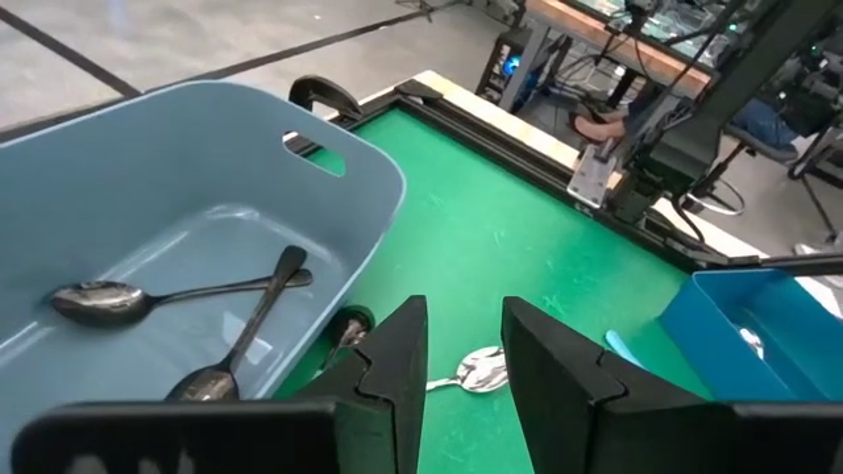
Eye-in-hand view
camera depth of the dark metal spoon near (100, 304):
0.27 m.
left/right shift for the dark metal spoon near (100, 304):
Left 0.22 m.
the handle near (291, 261) lateral side vs the fingertips:
Left.
the handle near (291, 261) depth along approach from fingertips:
0.24 m.
